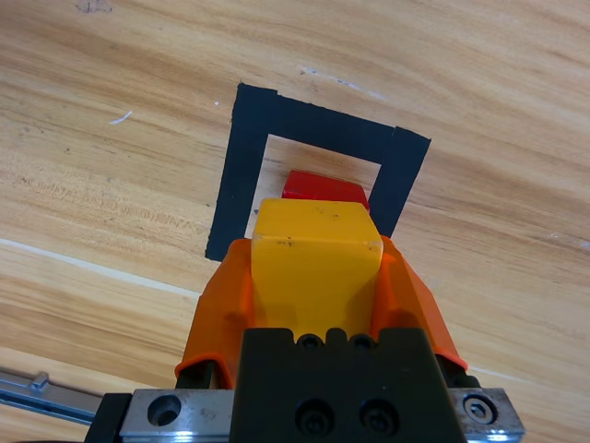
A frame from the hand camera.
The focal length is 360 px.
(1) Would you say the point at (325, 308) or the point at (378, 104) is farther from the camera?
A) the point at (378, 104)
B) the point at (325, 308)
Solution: A)
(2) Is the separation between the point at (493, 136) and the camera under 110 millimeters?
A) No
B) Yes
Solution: A)
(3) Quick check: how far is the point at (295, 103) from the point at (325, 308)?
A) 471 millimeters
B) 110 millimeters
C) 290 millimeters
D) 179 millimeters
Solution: B)
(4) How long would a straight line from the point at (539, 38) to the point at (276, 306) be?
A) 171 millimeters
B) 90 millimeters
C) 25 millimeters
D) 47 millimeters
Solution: A)
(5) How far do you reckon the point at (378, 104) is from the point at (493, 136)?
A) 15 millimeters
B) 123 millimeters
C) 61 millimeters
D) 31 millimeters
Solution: C)
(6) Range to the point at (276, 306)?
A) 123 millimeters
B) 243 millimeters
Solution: A)
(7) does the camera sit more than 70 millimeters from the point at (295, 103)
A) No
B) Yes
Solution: B)
